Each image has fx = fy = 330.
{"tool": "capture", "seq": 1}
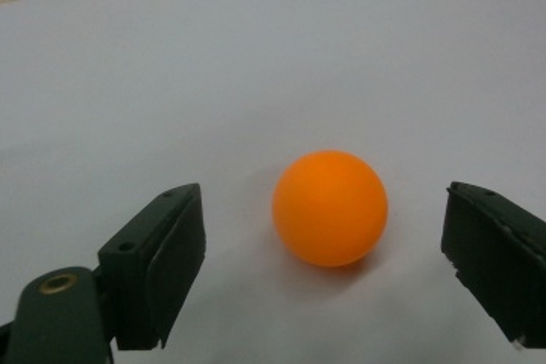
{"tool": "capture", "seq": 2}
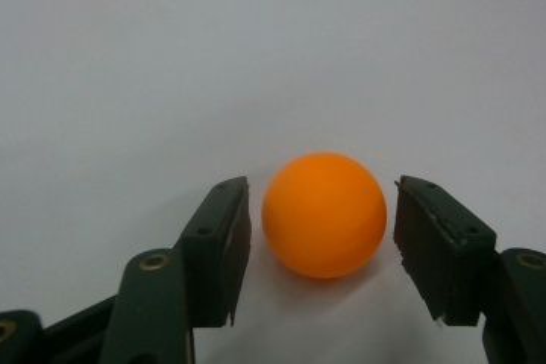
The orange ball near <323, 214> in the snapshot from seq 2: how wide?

3.2 cm

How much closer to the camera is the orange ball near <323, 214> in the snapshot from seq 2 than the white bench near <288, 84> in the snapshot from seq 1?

8.1 cm

